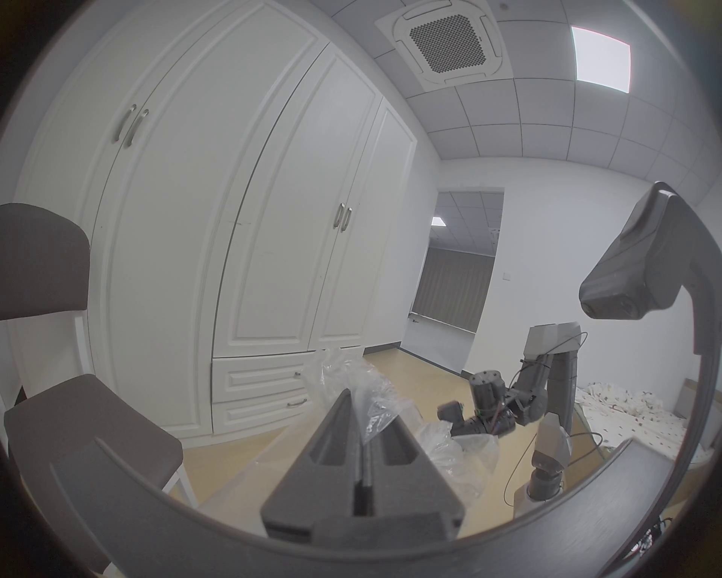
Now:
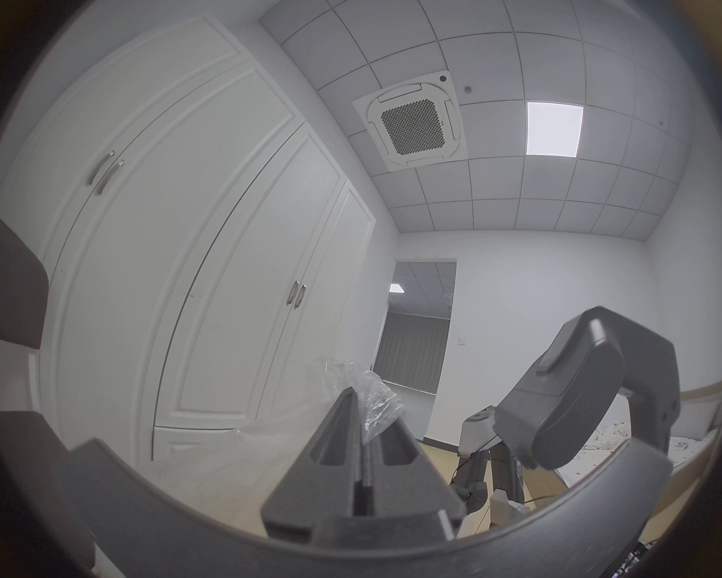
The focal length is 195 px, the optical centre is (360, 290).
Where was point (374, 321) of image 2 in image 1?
[417, 253]
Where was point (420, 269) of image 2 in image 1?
[464, 200]
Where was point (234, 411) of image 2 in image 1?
[288, 336]
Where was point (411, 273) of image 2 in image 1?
[454, 204]
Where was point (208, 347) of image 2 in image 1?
[260, 274]
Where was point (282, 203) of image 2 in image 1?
[318, 124]
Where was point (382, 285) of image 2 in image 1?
[425, 216]
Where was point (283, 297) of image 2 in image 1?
[329, 220]
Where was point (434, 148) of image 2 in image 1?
[474, 65]
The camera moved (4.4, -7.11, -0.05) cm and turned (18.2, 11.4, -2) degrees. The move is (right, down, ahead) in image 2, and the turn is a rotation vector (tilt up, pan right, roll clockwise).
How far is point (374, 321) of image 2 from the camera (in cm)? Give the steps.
In image 1: (417, 253)
Lens distortion: small
Corrected for the turn = (417, 253) rotated by (-18.2, -11.4, 2) degrees = (376, 317)
Disparity in y = 317 - 321 = -4 px, too small to triangulate
Depth by eye ≈ 268.5 cm
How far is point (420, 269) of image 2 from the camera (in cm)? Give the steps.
In image 1: (464, 200)
Lens distortion: too large to triangulate
Depth by eye ≈ 400.9 cm
